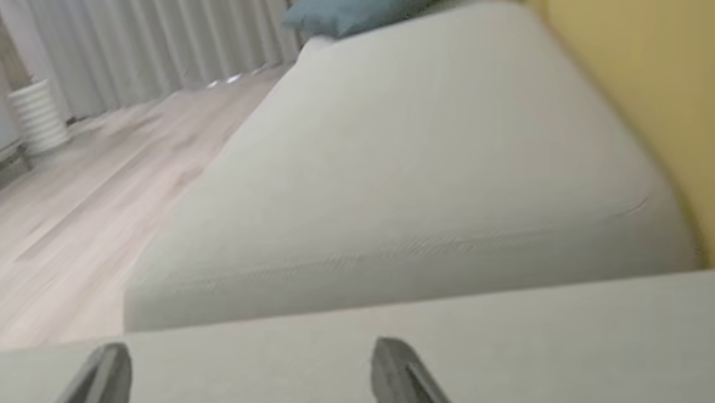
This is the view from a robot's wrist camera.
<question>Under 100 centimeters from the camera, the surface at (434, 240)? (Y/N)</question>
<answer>Y</answer>
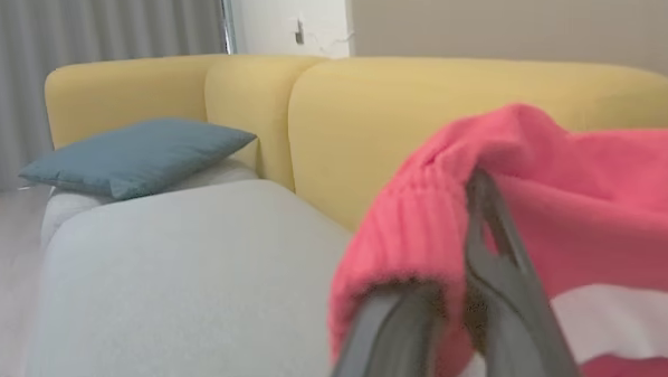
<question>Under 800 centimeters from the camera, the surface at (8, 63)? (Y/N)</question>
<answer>Y</answer>
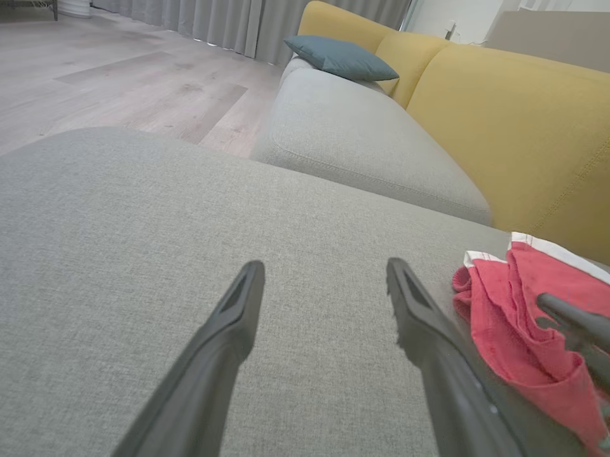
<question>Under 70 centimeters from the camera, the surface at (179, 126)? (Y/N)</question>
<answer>N</answer>
